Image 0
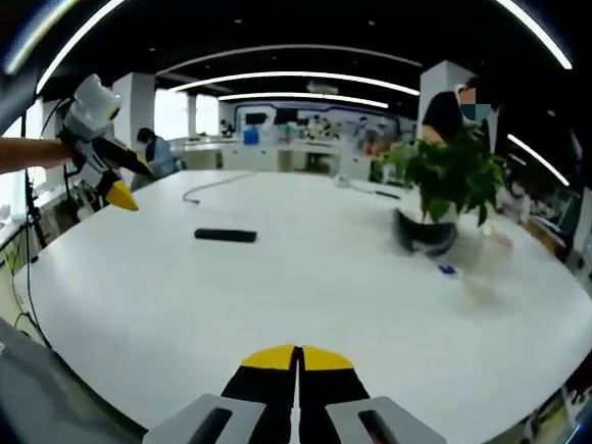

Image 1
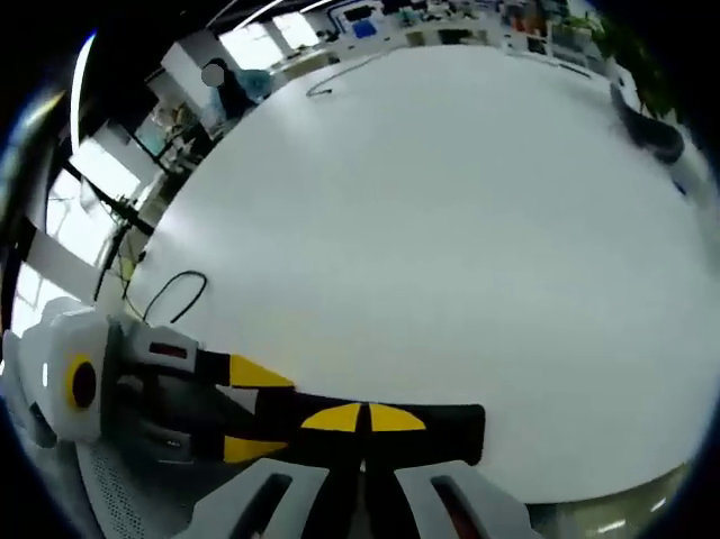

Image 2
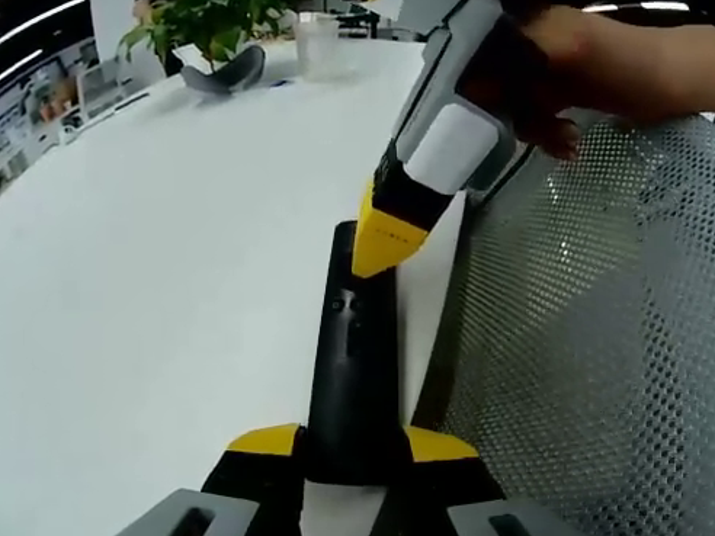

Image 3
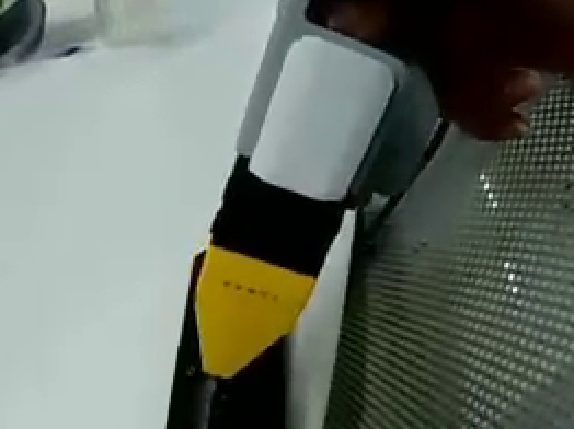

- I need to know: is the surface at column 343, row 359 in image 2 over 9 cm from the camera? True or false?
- true
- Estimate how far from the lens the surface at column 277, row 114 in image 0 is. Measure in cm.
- 516.9 cm
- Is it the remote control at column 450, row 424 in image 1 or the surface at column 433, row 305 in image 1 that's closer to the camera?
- the remote control at column 450, row 424 in image 1
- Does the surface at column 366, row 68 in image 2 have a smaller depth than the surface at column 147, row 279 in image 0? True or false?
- false
